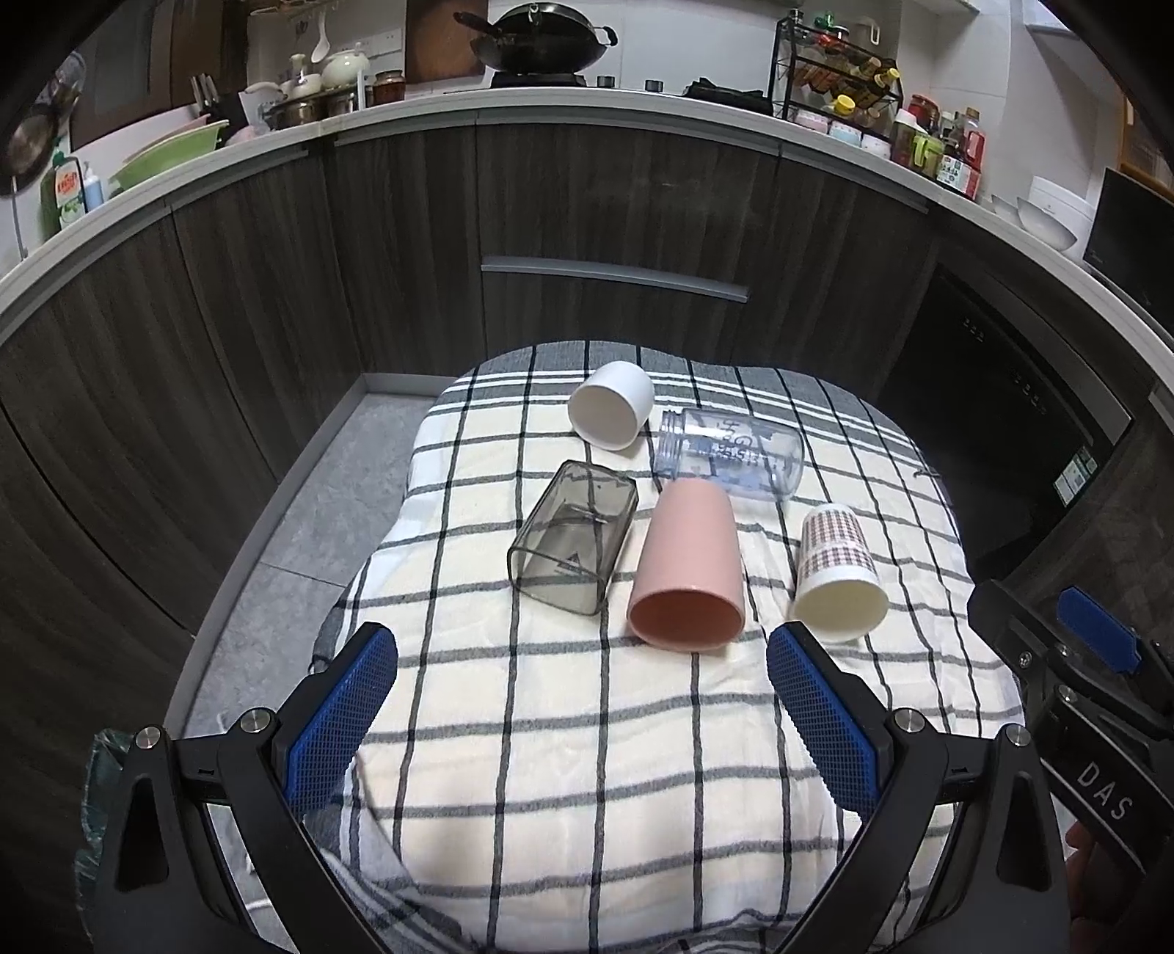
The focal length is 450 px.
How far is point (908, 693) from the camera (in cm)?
25.9
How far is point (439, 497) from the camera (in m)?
0.364
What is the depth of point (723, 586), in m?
0.245
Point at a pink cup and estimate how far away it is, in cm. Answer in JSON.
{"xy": [687, 604], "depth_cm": 28.9}
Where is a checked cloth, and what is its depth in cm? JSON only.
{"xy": [552, 783], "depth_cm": 22.4}
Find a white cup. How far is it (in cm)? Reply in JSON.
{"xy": [609, 409], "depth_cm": 38.1}
